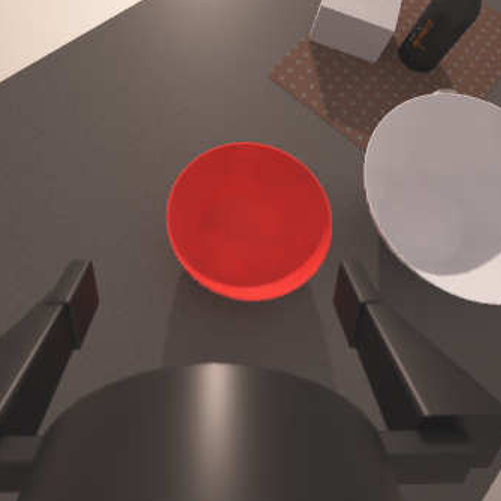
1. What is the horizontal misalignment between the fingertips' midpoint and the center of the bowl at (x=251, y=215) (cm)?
10.8 cm.
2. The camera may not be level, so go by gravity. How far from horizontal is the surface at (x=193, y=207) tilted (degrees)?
51 deg.
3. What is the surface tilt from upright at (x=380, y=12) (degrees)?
90 deg.
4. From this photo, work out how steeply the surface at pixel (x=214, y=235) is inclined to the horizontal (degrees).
0 deg.
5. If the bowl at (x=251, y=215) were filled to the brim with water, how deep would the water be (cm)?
5.9 cm.
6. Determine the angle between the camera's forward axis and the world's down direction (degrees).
18 deg.
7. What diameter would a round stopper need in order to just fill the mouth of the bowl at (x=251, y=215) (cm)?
15.1 cm.
